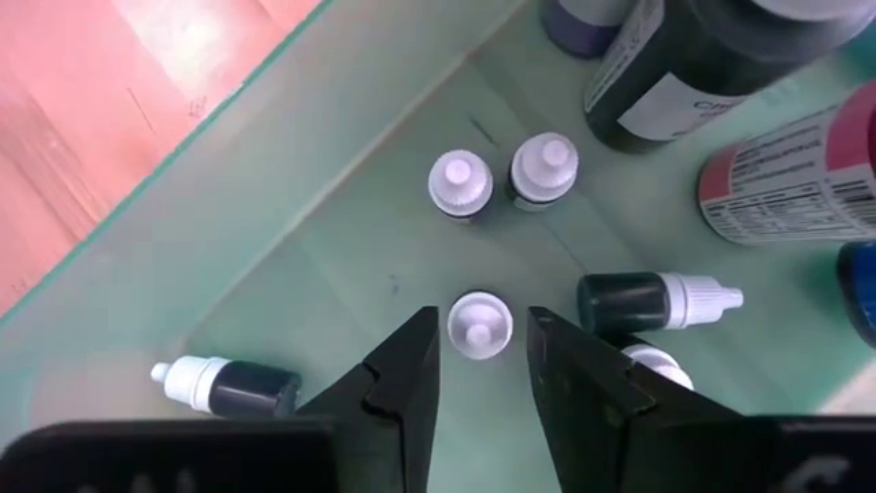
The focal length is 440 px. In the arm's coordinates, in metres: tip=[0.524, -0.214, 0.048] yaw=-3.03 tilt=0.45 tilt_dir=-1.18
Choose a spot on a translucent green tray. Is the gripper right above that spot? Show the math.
Translucent green tray: at (278, 248)
Spot straight below the gripper: (489, 321)
Gap right in the image ≈ -0.078 m
Gap up in the image ≈ 0.022 m
Image right, in the arm's axes = (cos(yaw), sin(yaw)) = (cos(-3.03), sin(-3.03)) = (-0.994, -0.111)
Image up, in the arm's axes = (-sin(yaw), cos(yaw)) = (0.111, -0.994)
Move = gap right × image right + gap up × image up = -0.078 × (-0.994, -0.111) + 0.022 × (0.111, -0.994) = (0.080, -0.013) m
New position = tip + move = (0.524, -0.214) + (0.080, -0.013) = (0.604, -0.227) m
Length of the move = √(0.080² + (-0.013)²) = 0.081 m
Lined up (within 0.02 m)? 0.081 ≥ 0.02, so no
